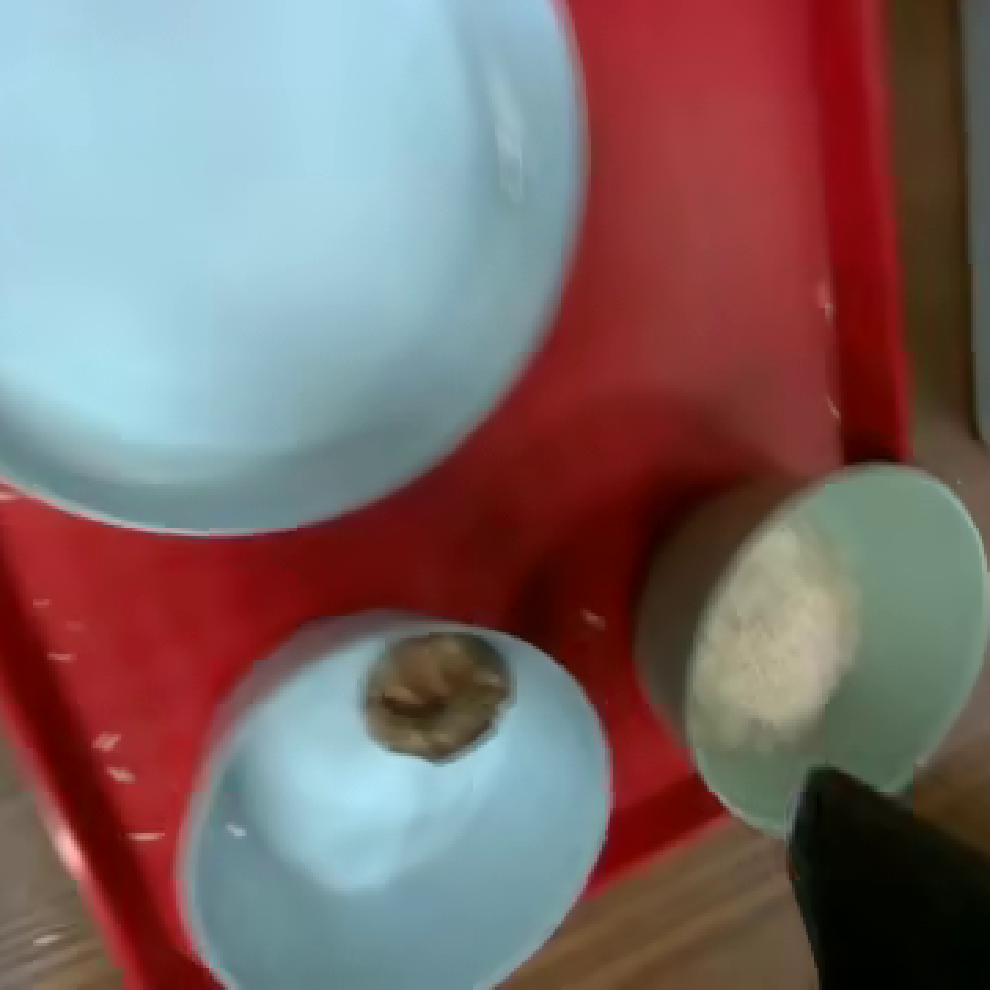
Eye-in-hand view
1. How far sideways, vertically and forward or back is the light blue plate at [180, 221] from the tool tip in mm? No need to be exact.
Should be 51 mm to the left, 36 mm up and 159 mm forward.
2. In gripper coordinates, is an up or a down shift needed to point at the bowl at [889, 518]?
For pointing at the bowl at [889, 518], the required vertical shift in the end effector's frame is down.
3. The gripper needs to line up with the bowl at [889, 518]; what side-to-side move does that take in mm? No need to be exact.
My estimate is 167 mm to the right.
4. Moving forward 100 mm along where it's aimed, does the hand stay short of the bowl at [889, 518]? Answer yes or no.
yes
